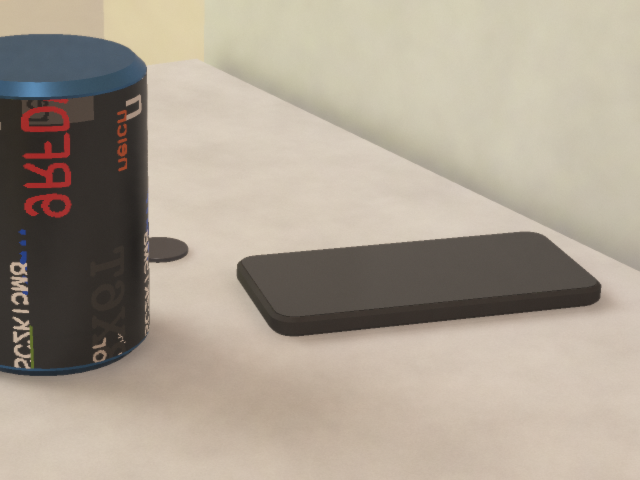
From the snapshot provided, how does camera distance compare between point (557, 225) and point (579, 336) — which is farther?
point (557, 225)

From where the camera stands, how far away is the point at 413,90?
82.6 cm

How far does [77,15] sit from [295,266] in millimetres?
4367

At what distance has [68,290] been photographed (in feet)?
1.855

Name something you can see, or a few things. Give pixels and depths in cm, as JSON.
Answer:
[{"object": "coin", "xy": [166, 249], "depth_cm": 69.2}]

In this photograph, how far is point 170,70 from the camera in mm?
966

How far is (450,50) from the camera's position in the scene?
2.605 ft

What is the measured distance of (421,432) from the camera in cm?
54.8

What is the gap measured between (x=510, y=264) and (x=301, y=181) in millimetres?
150

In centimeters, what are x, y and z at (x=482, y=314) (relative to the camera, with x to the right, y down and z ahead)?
(6.5, 3.0, 63.8)

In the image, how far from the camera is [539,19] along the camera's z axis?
0.734 meters

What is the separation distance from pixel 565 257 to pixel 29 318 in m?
0.237

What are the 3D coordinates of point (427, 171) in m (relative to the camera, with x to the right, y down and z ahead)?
(0.054, -0.034, 0.805)

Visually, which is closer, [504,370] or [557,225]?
[504,370]

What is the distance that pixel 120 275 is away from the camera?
1.892 feet

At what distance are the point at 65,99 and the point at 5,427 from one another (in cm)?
11.3

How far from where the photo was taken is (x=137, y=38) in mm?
2180

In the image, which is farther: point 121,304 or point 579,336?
point 579,336
